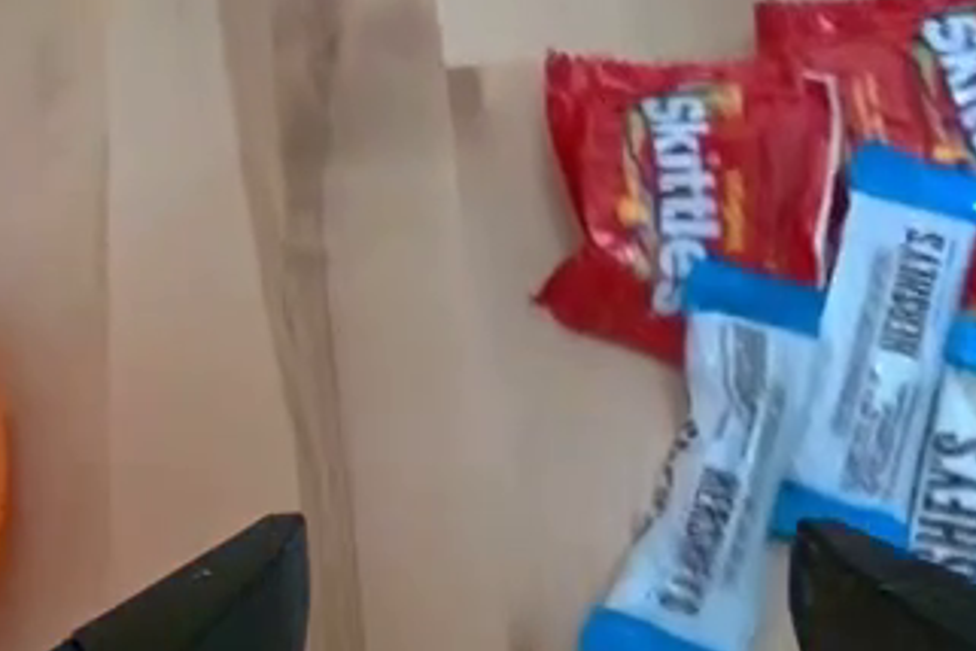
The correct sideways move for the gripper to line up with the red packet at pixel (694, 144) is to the right.
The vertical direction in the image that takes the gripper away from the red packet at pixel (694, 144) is down.
